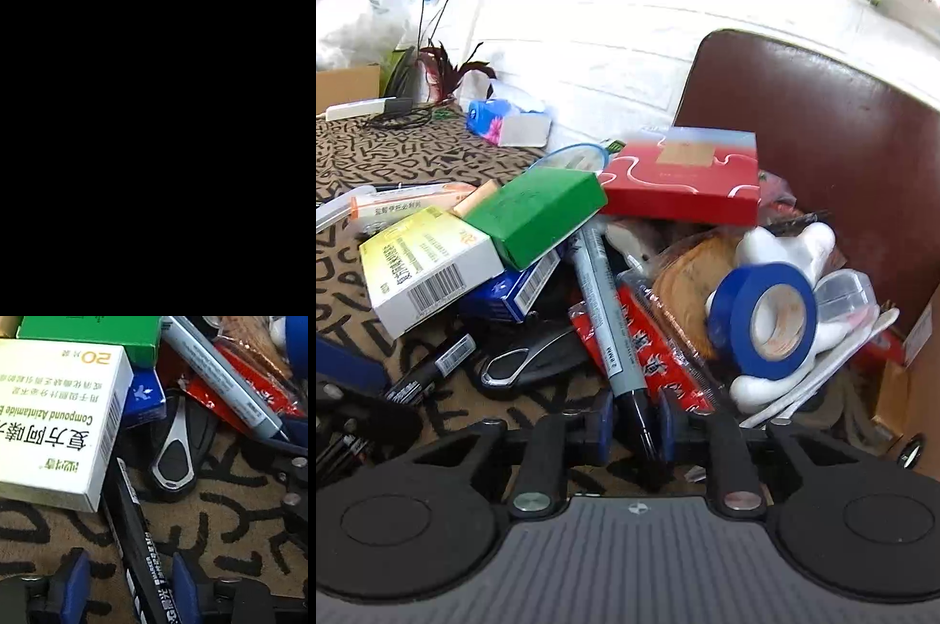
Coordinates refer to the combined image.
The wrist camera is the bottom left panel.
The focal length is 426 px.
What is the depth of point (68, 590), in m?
0.108
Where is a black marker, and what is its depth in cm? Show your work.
Pixel: (145, 563)
Opposite edges: (126, 576), (161, 563)
Span in the image = sqrt((161 - 126)^2 + (576 - 563)^2) = 37 px
Physical span ≈ 1.4 cm
Distance from the camera = focal length * physical span / span in the image = 426 * 1.4 / 37 = 16.1 cm
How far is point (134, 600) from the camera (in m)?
0.154
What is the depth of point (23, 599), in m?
0.092
